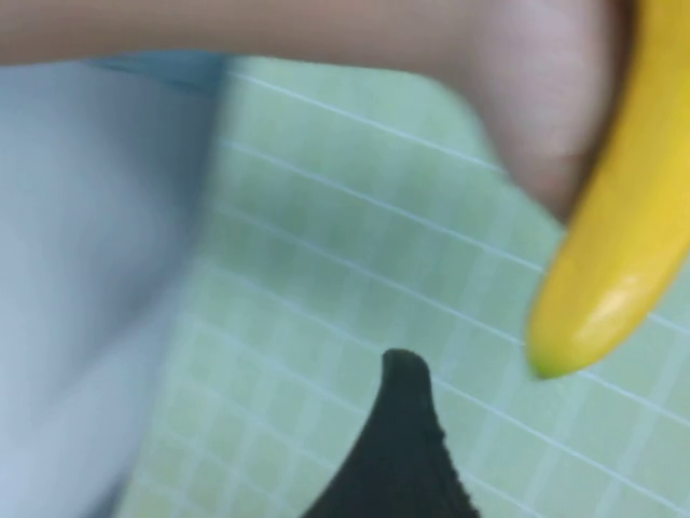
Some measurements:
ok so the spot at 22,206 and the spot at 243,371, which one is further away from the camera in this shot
The spot at 22,206, by depth.

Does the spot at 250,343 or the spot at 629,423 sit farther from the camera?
The spot at 250,343 sits farther back.

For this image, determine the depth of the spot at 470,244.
Approximately 17.5 inches.

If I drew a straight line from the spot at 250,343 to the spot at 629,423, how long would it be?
Roughly 11.0 inches.

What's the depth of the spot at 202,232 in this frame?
Estimated at 21.3 inches.

